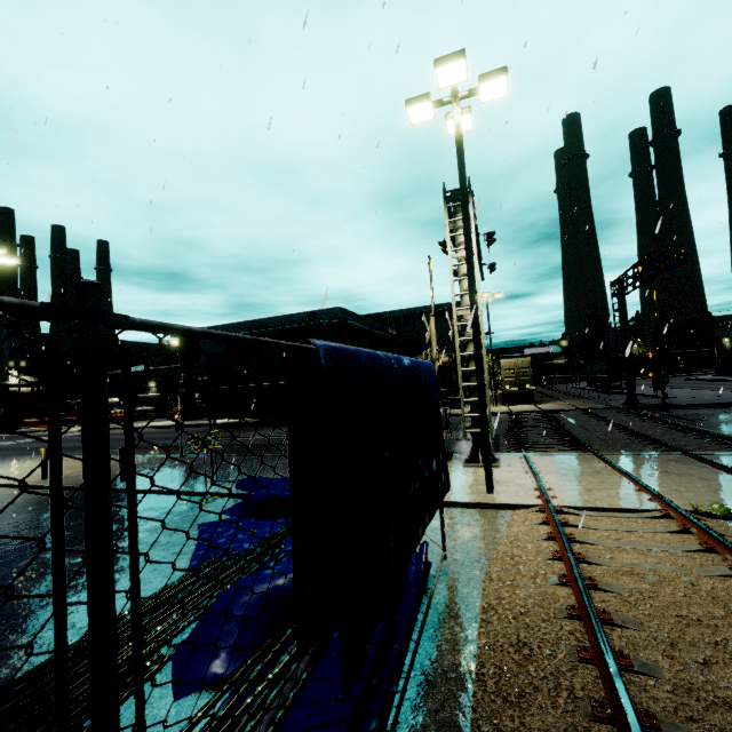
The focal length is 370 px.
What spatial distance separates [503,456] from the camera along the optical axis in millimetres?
12375

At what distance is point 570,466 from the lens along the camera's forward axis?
416 inches

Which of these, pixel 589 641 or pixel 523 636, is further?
pixel 523 636

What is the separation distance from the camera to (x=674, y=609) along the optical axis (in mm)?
4160

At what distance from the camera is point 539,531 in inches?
257

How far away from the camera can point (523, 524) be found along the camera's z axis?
22.9ft

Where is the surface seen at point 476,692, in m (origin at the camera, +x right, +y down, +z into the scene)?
(1.01, 2.98, 3.34)

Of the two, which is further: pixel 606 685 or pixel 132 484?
pixel 606 685

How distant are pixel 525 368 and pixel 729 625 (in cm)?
3094

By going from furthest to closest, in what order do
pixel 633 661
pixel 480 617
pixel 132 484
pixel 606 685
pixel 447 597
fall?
pixel 447 597 → pixel 480 617 → pixel 633 661 → pixel 606 685 → pixel 132 484

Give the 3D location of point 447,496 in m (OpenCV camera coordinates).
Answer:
(1.93, 3.08, 8.62)

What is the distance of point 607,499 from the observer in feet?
25.3

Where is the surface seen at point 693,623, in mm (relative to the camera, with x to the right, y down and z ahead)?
(3487, 2744, 3895)

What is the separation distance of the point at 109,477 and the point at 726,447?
1656 cm

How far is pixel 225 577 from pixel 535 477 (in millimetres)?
7694

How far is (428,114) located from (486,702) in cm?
1147

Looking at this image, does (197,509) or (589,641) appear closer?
(589,641)

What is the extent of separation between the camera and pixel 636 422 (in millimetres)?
18781

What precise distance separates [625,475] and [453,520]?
4989 millimetres

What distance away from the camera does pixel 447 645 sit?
402 cm

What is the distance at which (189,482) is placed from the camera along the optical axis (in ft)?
39.5

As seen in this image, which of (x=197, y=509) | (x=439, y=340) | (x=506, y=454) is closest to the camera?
(x=197, y=509)

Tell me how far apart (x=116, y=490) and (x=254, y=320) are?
2918 centimetres
